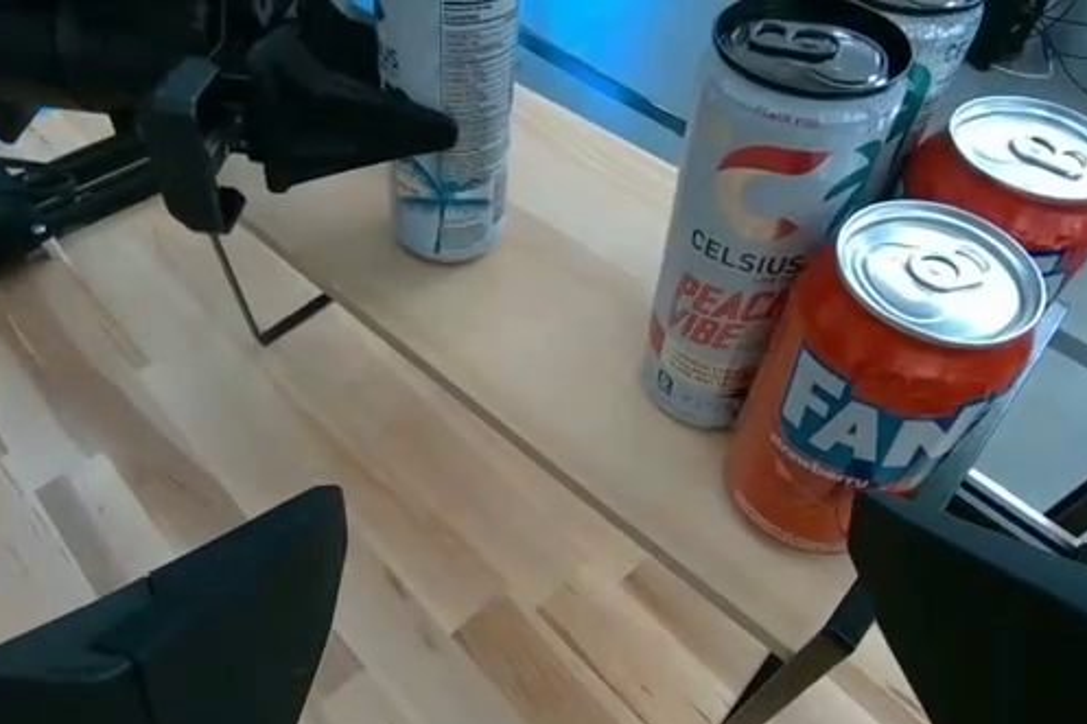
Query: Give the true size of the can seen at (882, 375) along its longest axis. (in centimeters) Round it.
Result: Roughly 12 cm
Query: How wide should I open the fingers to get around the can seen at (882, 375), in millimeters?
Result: Roughly 62 mm
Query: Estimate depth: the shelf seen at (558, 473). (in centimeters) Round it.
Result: Roughly 29 cm
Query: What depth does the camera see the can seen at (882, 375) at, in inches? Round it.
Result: Roughly 7 in
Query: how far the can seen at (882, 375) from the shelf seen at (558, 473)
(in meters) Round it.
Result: Roughly 0.14 m
